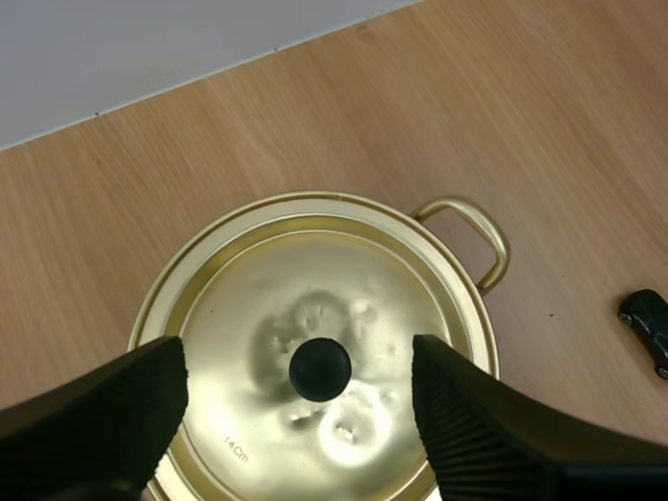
[request] If the black knob and the car were accidentally swapped, on which side of the car would the black knob then be, left or right?
[reply] right
[request] If the car were pushed to the right in the image, would it end up nearer the photo's centre?
[reply] no
[request] Would the car need a longer hook than the black knob to pull it in to the camera?
[reply] yes
